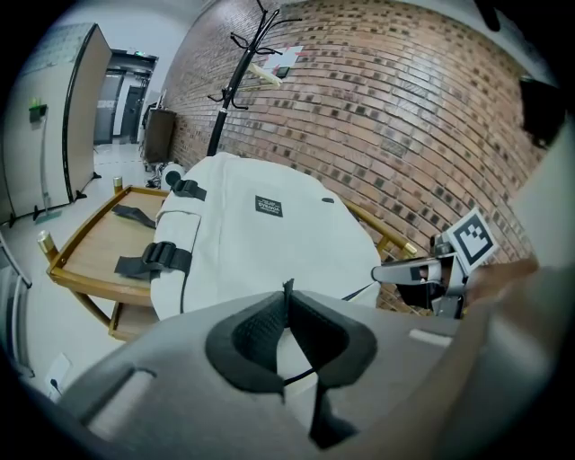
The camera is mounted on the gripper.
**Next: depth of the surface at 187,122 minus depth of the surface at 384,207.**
81.5 cm

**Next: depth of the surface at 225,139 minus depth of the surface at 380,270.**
83.4 cm

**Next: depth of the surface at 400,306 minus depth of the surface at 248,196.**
39.7 cm

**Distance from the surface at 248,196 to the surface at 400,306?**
97.7 cm

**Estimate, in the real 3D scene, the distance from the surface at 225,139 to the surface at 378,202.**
126.6 cm

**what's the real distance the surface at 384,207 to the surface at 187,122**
249.0 cm

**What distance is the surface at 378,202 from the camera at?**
57.8 cm

